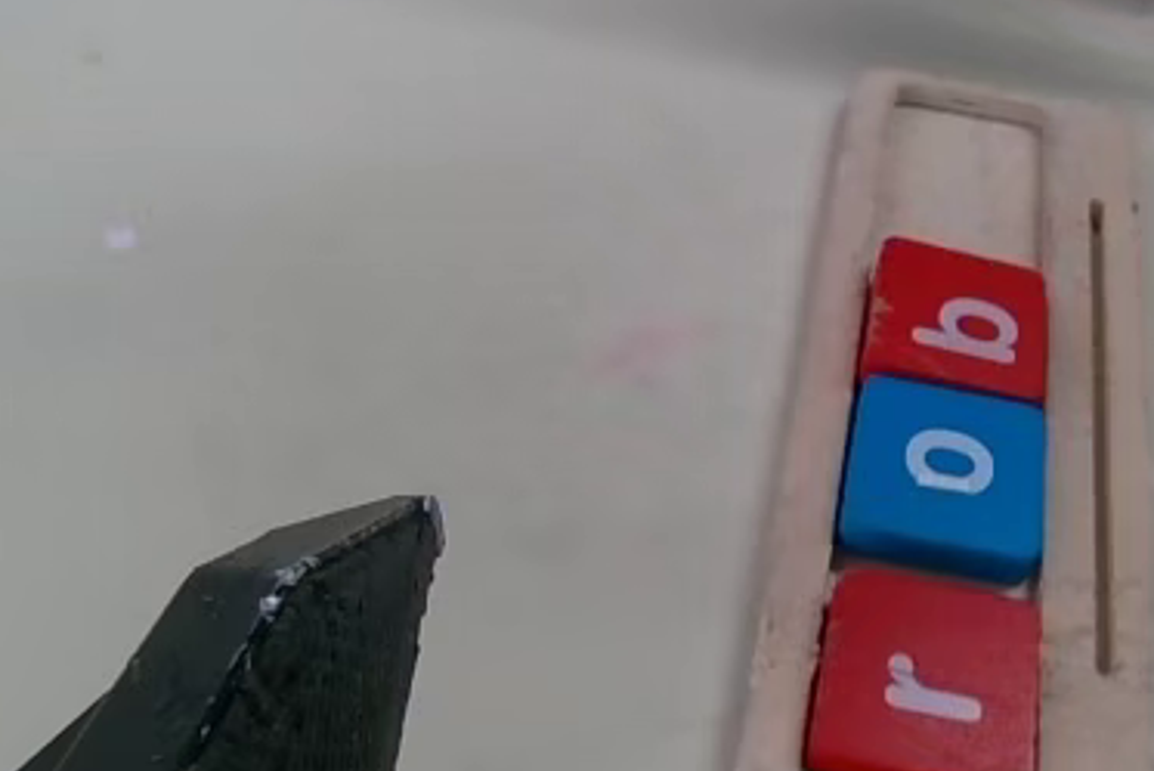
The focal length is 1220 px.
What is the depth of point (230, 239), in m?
0.197
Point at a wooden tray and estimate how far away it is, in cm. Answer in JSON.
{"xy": [948, 165], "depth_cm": 23.1}
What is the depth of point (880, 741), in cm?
15.3
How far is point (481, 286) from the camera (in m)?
0.198
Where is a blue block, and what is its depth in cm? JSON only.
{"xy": [948, 462], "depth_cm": 18.1}
